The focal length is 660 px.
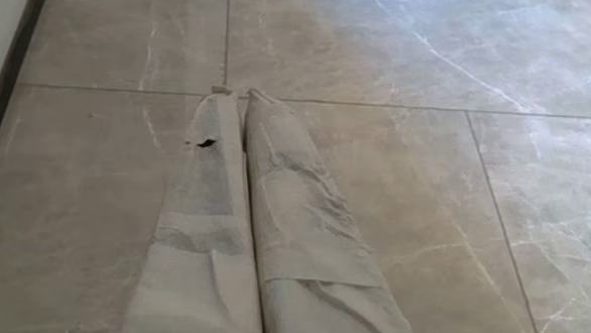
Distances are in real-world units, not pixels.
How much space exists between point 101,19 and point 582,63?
35.18 inches

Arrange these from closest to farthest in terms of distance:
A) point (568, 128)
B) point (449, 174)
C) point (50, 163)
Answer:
point (50, 163) → point (449, 174) → point (568, 128)

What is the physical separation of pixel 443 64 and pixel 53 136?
70.4 cm

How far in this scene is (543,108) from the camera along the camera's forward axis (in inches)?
47.21

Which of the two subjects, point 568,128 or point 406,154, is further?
point 568,128

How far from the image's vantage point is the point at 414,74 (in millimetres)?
1213

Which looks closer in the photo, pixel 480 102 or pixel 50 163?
pixel 50 163

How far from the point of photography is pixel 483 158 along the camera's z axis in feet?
3.60

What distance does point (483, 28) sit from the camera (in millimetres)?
1335

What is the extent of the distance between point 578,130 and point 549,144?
6.9 cm

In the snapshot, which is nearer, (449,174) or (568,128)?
(449,174)

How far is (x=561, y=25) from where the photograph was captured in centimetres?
137.0

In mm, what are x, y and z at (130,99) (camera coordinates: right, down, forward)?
(-278, -113, 1073)

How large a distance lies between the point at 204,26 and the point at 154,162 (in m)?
0.36

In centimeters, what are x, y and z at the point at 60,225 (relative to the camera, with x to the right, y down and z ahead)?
(-33.2, 8.4, 88.8)

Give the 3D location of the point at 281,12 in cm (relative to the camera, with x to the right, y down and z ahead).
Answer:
(-3.1, -30.2, 129.2)

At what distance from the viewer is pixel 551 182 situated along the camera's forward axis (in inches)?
42.66

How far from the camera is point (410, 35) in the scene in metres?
1.29

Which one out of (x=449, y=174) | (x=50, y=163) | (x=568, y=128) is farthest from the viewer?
(x=568, y=128)

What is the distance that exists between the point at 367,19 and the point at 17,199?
75.2 centimetres

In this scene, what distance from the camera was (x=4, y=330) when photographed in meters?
0.77

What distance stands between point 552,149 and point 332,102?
35.3cm

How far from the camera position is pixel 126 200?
935mm
